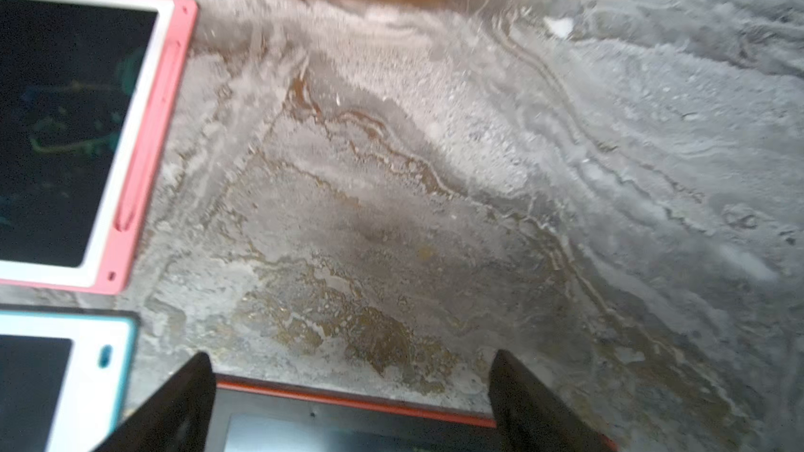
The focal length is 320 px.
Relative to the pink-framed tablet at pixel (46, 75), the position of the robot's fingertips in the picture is lower.
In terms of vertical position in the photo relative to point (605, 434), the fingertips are further up.
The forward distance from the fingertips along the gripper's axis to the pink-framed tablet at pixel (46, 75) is 160 millimeters.
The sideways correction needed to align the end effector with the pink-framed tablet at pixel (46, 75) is 210 millimeters to the left.
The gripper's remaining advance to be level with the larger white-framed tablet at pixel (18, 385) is 41 millimeters.
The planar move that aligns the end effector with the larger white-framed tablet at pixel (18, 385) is 175 millimeters to the left and 69 millimeters down.
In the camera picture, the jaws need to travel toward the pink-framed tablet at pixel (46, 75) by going up.
